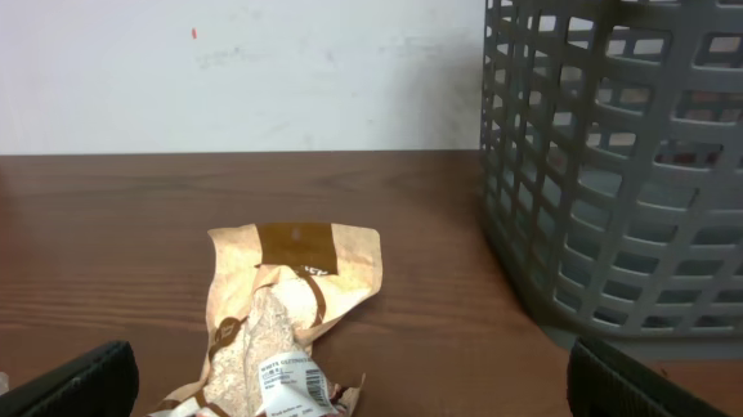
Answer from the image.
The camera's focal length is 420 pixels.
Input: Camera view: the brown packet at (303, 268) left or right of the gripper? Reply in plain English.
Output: Aligning the TCP with the brown packet at (303, 268) requires a shift to the left.
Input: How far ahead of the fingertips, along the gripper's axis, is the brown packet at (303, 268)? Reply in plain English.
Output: The fingertips would draw even with the brown packet at (303, 268) after a forward move of 213 mm.
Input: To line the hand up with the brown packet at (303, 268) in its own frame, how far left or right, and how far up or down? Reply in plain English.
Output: The sideways and vertical offset from the gripper's axis to the brown packet at (303, 268) is 24 mm left and 112 mm down.
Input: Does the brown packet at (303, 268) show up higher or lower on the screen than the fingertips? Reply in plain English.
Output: In the picture, the brown packet at (303, 268) appears higher than the fingertips.
